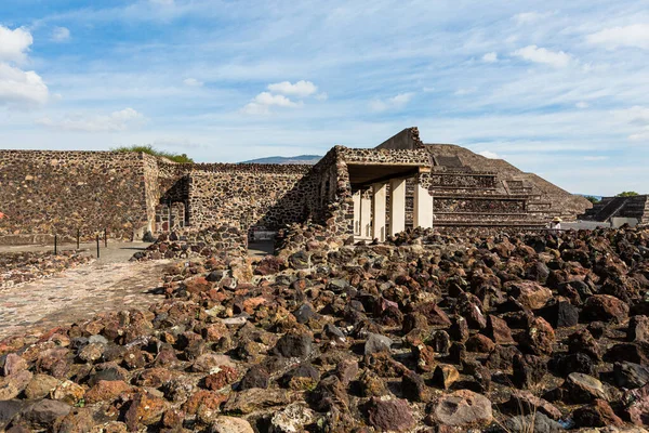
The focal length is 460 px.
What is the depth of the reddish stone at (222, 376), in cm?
347.7
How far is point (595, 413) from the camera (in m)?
2.762
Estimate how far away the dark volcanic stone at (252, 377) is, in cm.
337.1
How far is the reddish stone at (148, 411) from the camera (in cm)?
302.5
